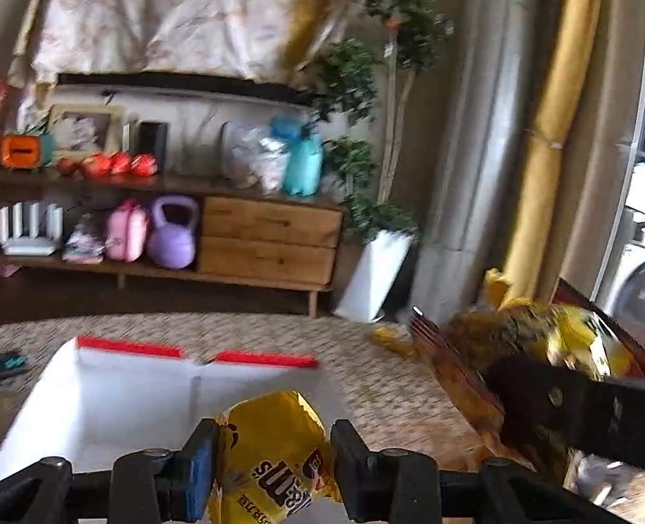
[INFO] depth of point <445, 409> (metres): 0.5
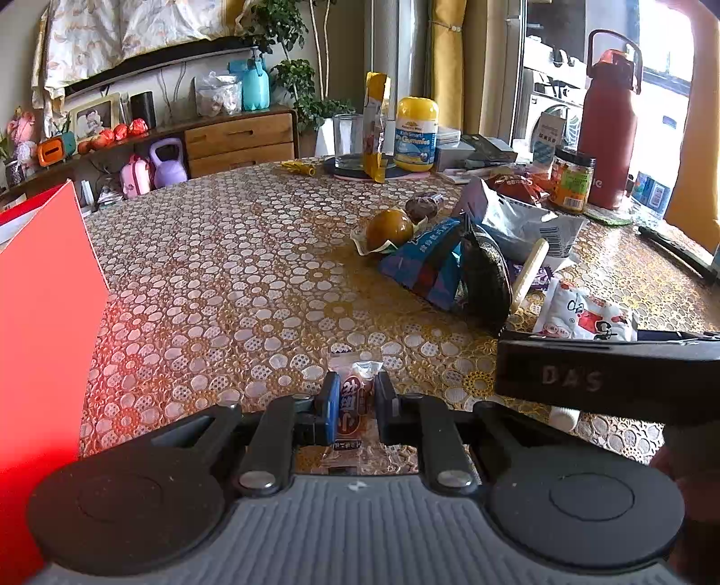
[INFO] depth of point <280, 34> (metres): 1.1
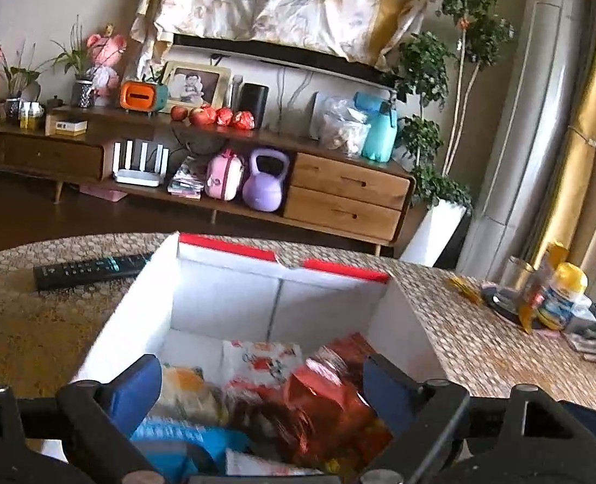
[INFO] depth of point <416, 148> (metres): 1.7
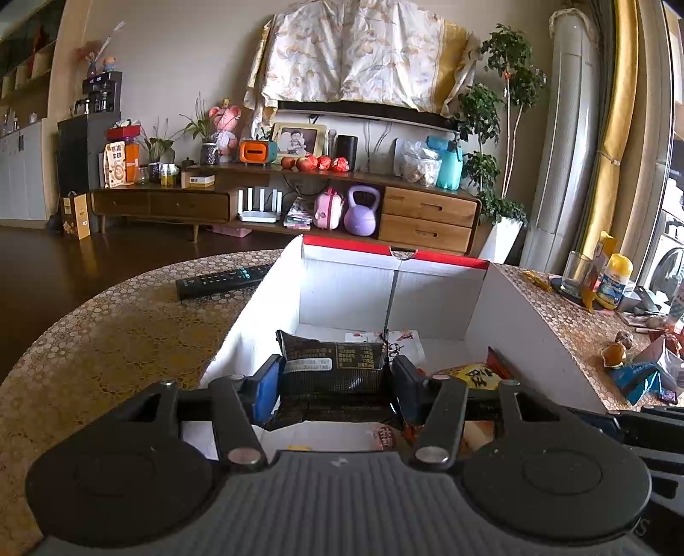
[INFO] depth of point <257, 73> (metres): 1.5
